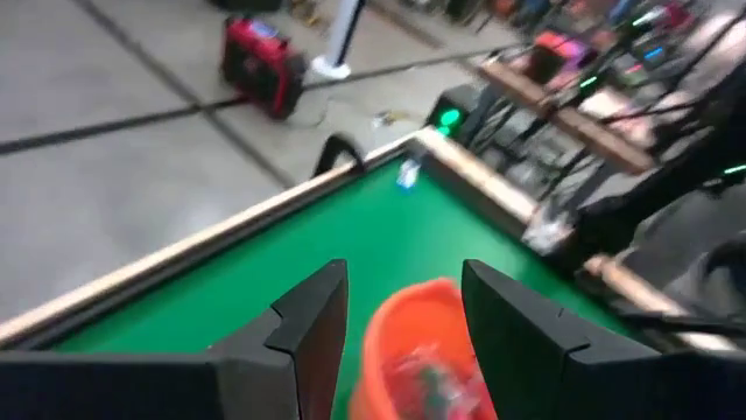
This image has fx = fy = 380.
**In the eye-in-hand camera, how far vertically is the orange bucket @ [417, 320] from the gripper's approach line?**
In end-effector coordinates, the vertical delta from the gripper's pointing axis to the orange bucket is 15.6 cm down.

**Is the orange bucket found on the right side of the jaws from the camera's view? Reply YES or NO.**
YES

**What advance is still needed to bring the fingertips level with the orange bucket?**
Along the tool axis, the orange bucket sits beyond the tool tip by 19.7 cm.

